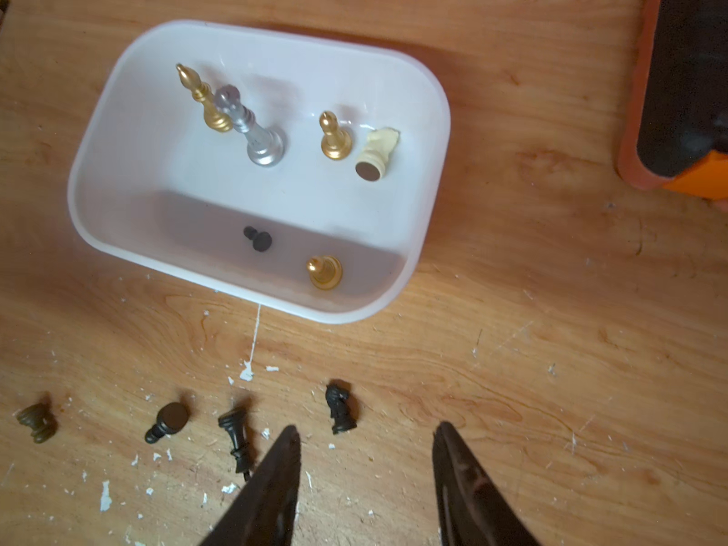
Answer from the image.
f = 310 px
Operator: Relative to the gripper, where exactly is the cream knight located at column 376, row 154: left/right, above/below, ahead/behind?
A. right by 0.00 m, up by 0.05 m, forward by 0.18 m B. right by 0.00 m, down by 0.05 m, forward by 0.18 m
Robot: A.
Operator: how much further forward from fingertips to the black knight located at column 341, row 408
A. 0.19 m B. 0.04 m C. 0.09 m D. 0.39 m
Robot: C.
Operator: Looking at the image, is the black knight located at column 341, row 408 situated on the gripper's left or right?
A. right B. left
Robot: B.
Operator: How far across, left or right, is the small black pawn from the jaws?
A. left by 0.09 m B. right by 0.09 m
Robot: A.
